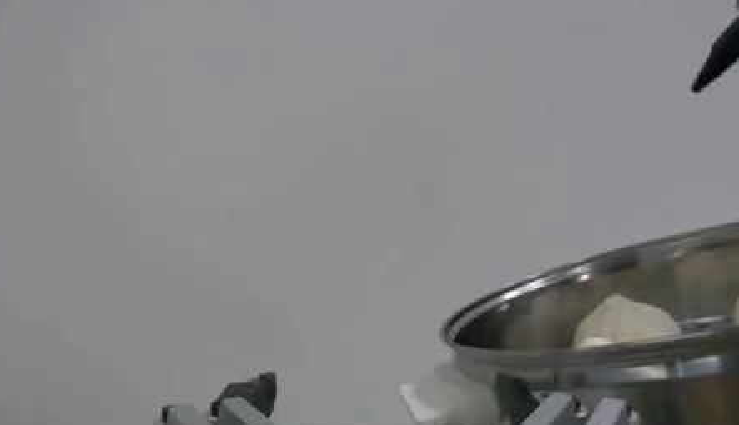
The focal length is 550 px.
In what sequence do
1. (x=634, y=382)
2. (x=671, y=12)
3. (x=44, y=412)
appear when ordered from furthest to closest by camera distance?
(x=671, y=12) > (x=44, y=412) > (x=634, y=382)

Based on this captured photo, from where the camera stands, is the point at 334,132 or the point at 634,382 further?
the point at 334,132

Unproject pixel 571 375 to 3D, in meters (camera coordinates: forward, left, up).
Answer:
(0.241, -0.090, -0.073)

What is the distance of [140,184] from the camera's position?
25.20 inches

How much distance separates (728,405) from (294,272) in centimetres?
49.5

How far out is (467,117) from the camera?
2.190ft

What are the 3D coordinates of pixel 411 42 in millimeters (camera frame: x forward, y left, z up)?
(667, -49, 200)

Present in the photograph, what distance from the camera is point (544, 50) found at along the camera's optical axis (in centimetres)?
67.7

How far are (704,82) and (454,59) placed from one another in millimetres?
288

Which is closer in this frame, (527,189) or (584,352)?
(584,352)

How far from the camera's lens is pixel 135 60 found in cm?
64.5

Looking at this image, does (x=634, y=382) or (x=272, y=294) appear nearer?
(x=634, y=382)

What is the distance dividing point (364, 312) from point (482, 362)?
1.226 feet

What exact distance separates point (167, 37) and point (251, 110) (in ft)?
0.421

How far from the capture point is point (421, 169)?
0.662 meters

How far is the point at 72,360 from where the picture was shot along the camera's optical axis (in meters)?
0.629

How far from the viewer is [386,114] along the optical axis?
662 mm

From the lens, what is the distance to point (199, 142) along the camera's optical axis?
0.646m

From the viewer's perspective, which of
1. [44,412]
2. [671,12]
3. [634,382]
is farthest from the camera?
[671,12]

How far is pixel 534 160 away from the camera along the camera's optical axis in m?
0.671

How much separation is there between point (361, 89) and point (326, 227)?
169mm

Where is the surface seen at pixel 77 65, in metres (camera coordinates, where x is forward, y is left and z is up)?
(0.641, 0.340, 0.170)

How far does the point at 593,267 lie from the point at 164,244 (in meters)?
0.465
